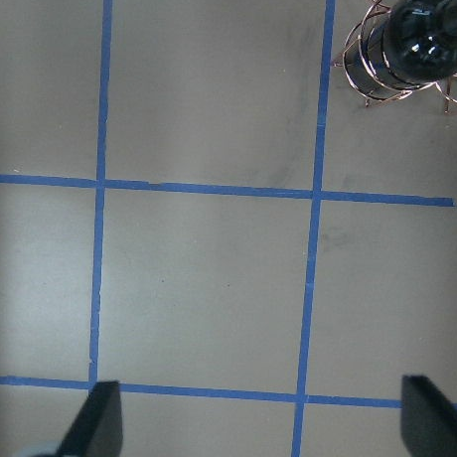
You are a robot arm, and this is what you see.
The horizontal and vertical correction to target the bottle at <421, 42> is 5 in to the right and 7 in up.
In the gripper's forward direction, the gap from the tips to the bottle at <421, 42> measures 7 in.
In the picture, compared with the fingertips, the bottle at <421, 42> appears higher.
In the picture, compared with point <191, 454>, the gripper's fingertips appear higher.
